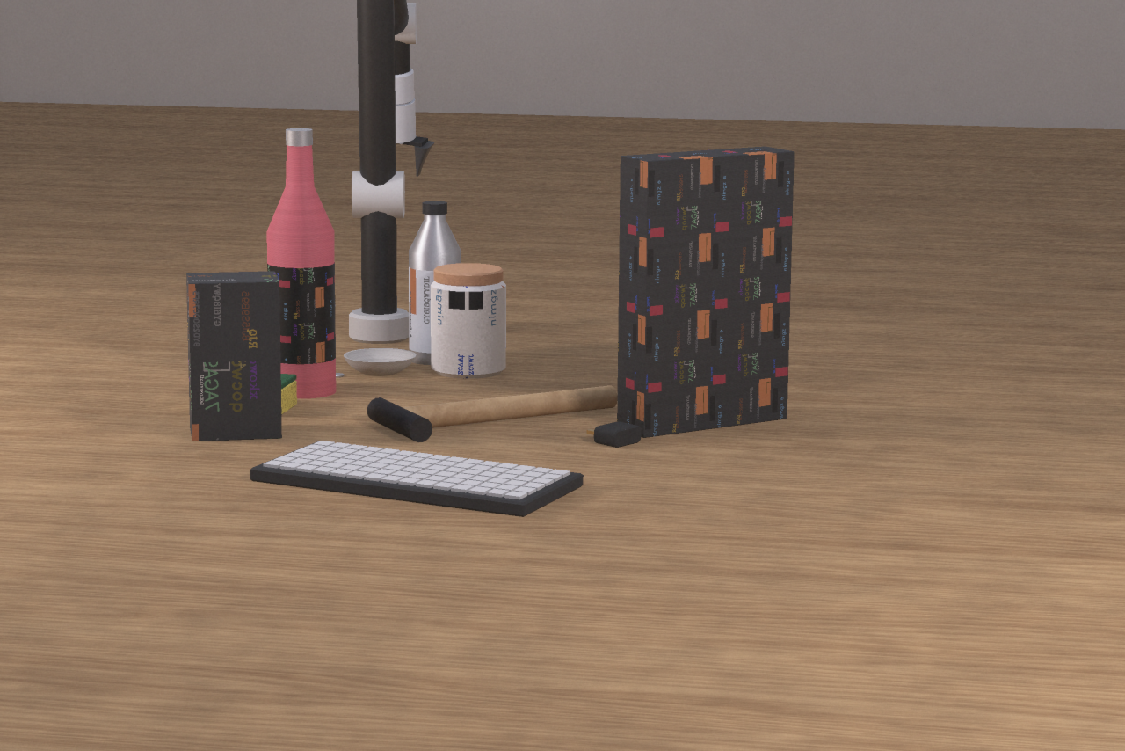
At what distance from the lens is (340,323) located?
3277 mm

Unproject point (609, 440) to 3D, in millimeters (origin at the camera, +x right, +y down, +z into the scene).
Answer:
(49, 67, 2600)

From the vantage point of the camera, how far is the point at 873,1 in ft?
18.757

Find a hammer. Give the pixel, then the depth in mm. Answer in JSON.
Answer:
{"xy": [486, 410], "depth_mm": 2698}

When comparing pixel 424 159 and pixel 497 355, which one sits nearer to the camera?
pixel 497 355

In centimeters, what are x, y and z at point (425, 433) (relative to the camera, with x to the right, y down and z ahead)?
(-14.4, 6.1, 261.9)

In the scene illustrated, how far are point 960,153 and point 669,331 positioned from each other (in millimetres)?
2695

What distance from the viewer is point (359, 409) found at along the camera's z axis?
277.2 cm

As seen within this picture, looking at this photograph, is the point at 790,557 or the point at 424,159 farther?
the point at 424,159

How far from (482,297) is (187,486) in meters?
0.591

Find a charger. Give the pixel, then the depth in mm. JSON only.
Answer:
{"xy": [616, 434], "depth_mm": 2596}

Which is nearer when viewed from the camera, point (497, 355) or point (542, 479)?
point (542, 479)

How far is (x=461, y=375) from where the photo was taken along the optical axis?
9.616 feet

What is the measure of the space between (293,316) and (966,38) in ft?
10.576

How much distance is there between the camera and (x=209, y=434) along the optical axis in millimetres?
2615

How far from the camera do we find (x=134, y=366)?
9.822 feet

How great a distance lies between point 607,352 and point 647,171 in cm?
54.6

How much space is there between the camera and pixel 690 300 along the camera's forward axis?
104.09 inches

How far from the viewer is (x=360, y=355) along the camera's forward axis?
299.2 cm
